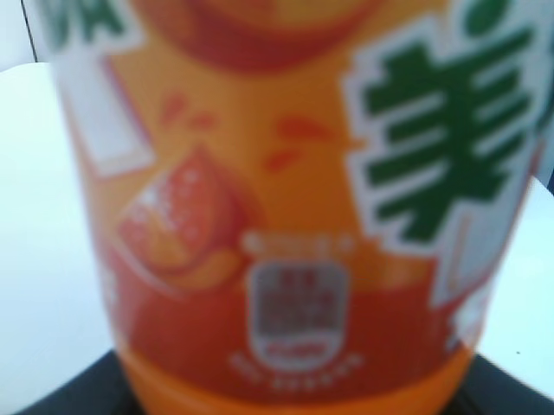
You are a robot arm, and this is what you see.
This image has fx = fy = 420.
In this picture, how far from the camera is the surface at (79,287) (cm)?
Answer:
Approximately 21.2 cm.
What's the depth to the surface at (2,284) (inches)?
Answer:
Approximately 8.3 in.
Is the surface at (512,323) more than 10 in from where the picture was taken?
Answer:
No.
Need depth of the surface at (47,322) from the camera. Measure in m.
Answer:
Approximately 0.197 m.
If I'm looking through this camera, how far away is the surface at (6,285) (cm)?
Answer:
Approximately 20.9 cm.
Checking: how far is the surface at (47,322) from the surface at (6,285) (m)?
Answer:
Approximately 0.033 m.
